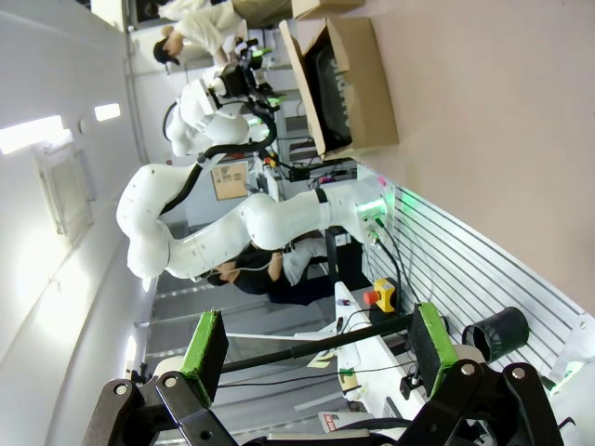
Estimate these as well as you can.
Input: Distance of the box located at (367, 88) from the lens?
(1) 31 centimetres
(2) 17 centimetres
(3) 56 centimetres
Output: (3)
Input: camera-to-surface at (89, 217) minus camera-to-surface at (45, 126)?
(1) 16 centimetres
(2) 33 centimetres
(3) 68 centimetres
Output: (3)
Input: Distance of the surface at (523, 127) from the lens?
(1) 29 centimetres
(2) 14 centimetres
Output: (1)
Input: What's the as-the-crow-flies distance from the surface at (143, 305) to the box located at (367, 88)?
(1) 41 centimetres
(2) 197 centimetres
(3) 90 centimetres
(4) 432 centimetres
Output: (4)
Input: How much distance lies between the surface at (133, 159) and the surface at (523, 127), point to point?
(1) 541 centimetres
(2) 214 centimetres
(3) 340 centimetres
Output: (1)
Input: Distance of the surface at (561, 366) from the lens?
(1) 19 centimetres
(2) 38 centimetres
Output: (2)
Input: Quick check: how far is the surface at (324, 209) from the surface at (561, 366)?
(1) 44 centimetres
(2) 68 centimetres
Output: (2)
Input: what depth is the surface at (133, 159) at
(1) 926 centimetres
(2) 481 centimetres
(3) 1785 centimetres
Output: (2)
